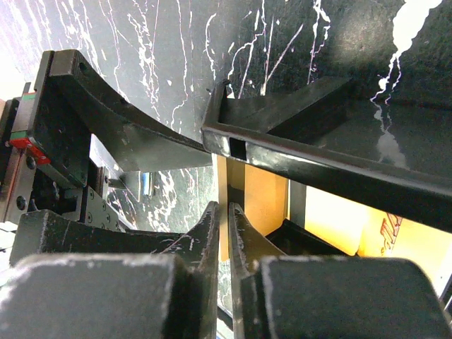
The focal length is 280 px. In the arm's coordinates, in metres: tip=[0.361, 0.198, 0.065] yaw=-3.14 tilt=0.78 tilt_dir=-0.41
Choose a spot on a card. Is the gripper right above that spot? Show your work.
Card: at (265, 205)
Spot straight below the gripper: (282, 166)
Offset right in the picture ≈ 0.010 m (as if seen from straight overhead; perspective puts the point's pixel left of the landing spot)
Offset up in the picture ≈ -0.007 m
Picture right, in the arm's axes = (cos(yaw), sin(yaw)) = (cos(-3.14), sin(-3.14)) = (-1.000, -0.002)
Picture up, in the arm's axes = (-sin(yaw), cos(yaw)) = (0.002, -1.000)
Move = offset right · picture right + offset up · picture up = 0.010 · (-1.000, -0.002) + (-0.007) · (0.002, -1.000) = (-0.010, 0.007) m
Target = tip + move = (0.361, 0.198) + (-0.010, 0.007) = (0.351, 0.205) m
Distance to move = √((-0.010)² + 0.007²) = 0.012 m
Lined up (within 0.02 m)? 0.012 < 0.02, so yes
